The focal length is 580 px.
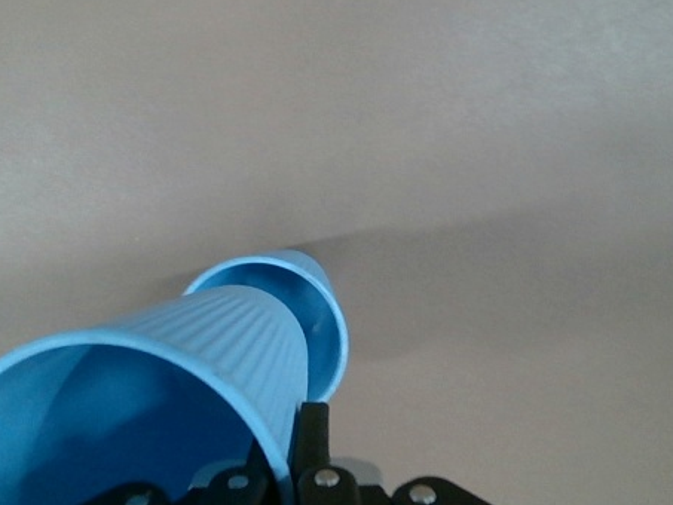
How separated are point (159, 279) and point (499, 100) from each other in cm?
23.6

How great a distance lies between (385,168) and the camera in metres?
0.34

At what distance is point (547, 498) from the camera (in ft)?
1.22

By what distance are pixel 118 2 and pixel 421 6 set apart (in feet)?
0.59

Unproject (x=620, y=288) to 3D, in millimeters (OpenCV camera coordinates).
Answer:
(172, 22, 348)

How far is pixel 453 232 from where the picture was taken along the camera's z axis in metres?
0.35

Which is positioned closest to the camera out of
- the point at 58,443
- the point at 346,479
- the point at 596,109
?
the point at 346,479

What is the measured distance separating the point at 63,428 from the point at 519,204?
269 millimetres

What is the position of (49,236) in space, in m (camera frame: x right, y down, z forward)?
(-0.183, -0.010, 0.365)

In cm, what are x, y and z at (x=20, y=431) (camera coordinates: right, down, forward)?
(-8.5, 4.8, 15.6)

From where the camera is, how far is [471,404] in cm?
36.6

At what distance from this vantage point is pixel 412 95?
0.34m

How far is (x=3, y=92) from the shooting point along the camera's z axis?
349 millimetres

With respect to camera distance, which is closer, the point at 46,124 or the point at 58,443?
the point at 58,443

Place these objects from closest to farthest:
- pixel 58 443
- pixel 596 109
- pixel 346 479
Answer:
pixel 346 479
pixel 58 443
pixel 596 109

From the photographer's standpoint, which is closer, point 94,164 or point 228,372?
point 228,372

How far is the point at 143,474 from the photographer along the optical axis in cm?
18.9

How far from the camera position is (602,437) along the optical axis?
36.4 centimetres

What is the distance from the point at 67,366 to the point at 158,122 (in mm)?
211

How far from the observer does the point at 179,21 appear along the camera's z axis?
0.34 m

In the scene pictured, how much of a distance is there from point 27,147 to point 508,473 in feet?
1.21

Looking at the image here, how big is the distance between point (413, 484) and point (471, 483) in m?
0.29
